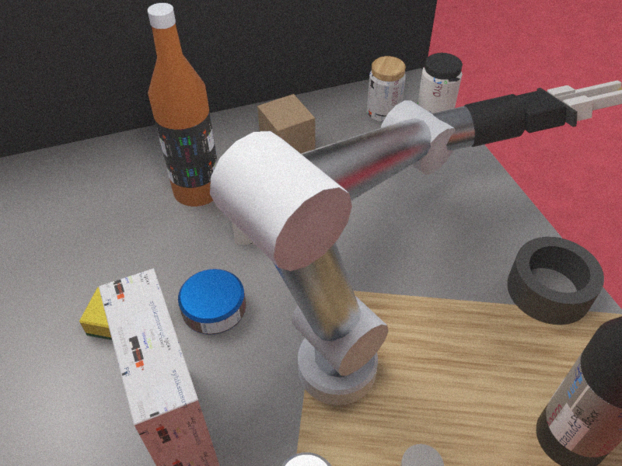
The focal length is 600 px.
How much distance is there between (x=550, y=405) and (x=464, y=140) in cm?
35.2

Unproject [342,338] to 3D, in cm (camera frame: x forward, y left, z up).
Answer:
(61.0, -3.2, -10.8)

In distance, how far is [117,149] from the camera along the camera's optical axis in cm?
100.0

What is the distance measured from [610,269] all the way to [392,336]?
125.5 centimetres

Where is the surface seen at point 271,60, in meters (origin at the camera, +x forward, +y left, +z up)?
(1.030, 0.068, 0.298)

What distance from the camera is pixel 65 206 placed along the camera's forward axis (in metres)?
0.914

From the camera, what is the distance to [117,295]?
0.559m

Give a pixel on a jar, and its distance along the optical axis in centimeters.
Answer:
(440, 82), 96.7 centimeters

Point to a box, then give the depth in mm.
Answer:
(288, 122), 917 mm

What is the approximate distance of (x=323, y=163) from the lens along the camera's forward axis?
1.535 feet

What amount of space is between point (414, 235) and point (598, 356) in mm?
373

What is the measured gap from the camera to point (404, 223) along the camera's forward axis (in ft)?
2.914

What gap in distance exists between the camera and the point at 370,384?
69.4 cm

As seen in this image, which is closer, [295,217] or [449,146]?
[295,217]

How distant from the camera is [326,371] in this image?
682mm

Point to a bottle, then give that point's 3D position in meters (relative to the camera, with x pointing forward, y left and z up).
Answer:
(180, 113), at (0.781, 0.171, 0.156)

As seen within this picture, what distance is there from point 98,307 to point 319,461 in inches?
14.71

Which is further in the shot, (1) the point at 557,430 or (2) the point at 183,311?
(2) the point at 183,311

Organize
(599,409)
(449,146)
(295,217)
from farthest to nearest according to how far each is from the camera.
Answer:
1. (449,146)
2. (599,409)
3. (295,217)

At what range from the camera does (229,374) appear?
0.726 metres
